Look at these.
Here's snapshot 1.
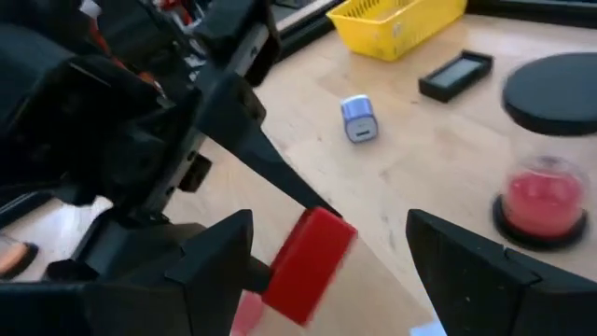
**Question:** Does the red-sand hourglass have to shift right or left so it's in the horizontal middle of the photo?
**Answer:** Left.

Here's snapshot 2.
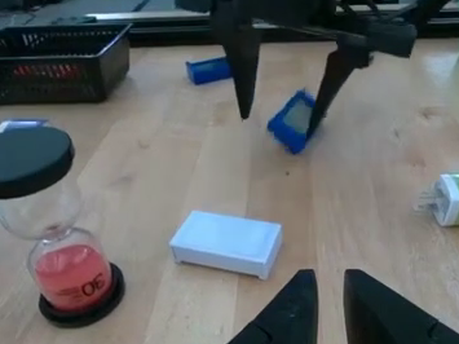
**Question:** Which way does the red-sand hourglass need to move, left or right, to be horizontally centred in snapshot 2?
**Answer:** Right.

